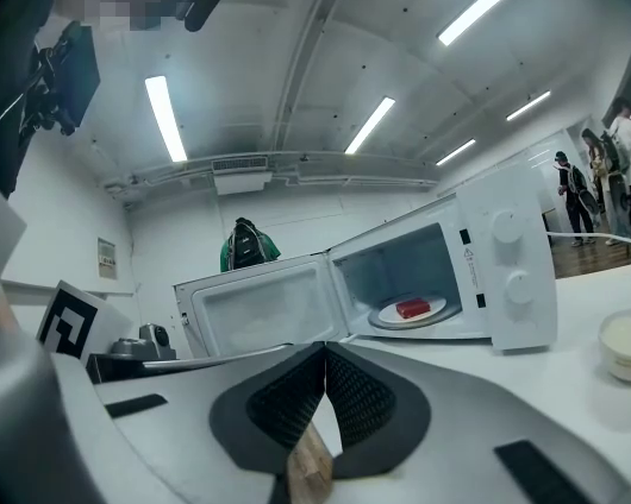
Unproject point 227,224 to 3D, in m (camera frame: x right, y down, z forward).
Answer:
(-1.632, -0.524, 3.164)

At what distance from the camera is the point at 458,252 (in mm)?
227

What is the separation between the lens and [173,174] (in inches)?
97.50

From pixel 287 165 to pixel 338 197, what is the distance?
1.371 m

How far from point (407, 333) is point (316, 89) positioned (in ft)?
10.543

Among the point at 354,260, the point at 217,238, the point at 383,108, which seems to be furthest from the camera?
the point at 217,238

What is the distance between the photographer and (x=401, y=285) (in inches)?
22.40

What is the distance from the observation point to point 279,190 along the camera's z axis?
359.9 centimetres

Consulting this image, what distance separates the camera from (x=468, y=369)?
18.2cm

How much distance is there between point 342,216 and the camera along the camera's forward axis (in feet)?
12.863

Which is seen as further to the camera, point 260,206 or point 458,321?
point 260,206

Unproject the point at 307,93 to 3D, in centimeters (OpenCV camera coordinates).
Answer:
(-14.1, -240.8, 221.2)

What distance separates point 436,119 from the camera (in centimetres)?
307.5

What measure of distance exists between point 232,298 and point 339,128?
3.791 metres

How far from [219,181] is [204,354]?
10.407 feet

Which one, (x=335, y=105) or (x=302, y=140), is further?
(x=302, y=140)

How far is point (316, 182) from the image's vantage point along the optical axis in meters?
3.592

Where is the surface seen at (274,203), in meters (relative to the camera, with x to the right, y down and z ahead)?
(-0.827, -0.970, 3.512)

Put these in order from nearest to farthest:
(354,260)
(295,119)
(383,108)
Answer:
1. (354,260)
2. (383,108)
3. (295,119)

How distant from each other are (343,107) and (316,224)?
225.6 cm

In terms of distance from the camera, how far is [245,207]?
3.326m

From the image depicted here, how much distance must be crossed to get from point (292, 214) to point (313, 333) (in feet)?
10.961

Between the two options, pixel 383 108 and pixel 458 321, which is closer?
pixel 458 321
